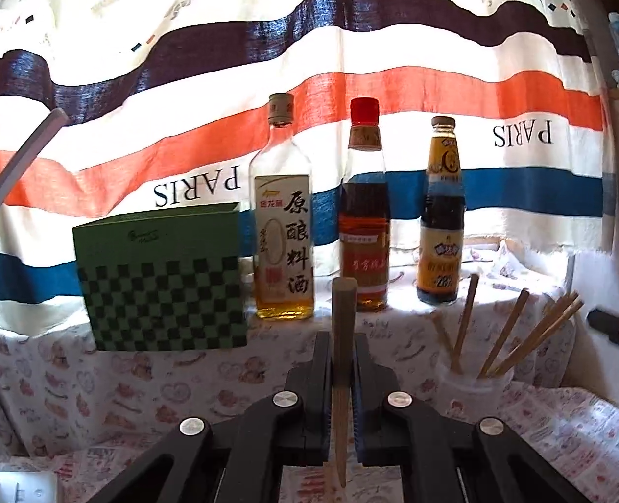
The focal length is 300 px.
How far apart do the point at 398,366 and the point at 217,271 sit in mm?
246

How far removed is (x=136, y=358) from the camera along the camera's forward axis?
11.26 inches

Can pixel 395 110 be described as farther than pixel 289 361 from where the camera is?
Yes

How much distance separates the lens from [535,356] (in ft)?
1.211

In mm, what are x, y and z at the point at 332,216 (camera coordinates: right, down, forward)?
(27, -42, 360)

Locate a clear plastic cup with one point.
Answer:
[468,394]

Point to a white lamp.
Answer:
(20,494)

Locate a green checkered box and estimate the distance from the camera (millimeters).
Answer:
(162, 279), 254 millimeters

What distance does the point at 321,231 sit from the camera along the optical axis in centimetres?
36.5

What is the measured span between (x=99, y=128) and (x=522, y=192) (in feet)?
1.859

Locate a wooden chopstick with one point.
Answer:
[344, 299]

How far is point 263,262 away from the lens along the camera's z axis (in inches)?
12.80

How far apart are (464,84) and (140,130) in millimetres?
425

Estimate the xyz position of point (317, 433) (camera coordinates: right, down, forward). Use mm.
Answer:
(1, 48, 69)

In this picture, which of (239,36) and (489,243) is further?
(489,243)

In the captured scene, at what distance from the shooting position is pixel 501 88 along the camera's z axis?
346 mm

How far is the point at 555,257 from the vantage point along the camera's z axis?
417mm

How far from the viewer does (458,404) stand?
0.274m

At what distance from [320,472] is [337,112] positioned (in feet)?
1.359

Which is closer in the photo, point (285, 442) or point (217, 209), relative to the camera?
point (285, 442)

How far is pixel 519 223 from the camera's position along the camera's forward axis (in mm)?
363
